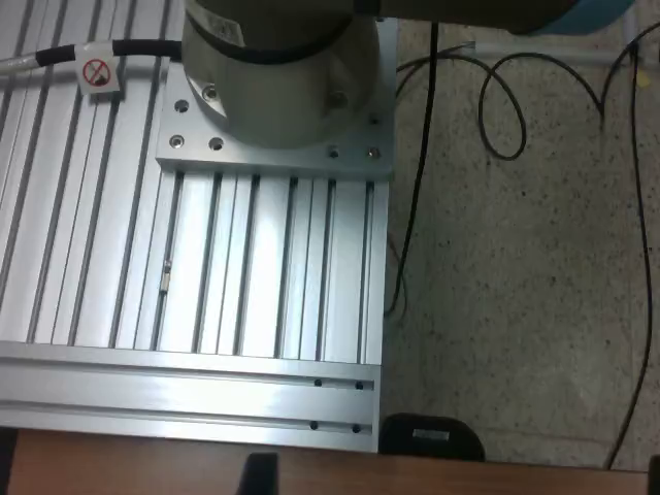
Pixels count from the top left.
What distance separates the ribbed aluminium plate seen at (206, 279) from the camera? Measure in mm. 481 millimeters
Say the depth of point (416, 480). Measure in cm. 48.9 centimeters
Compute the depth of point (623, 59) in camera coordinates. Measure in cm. 140.8 centimeters
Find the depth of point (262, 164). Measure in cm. 48.1 centimeters
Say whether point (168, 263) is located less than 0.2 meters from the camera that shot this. No
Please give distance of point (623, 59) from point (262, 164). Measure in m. 1.216 meters
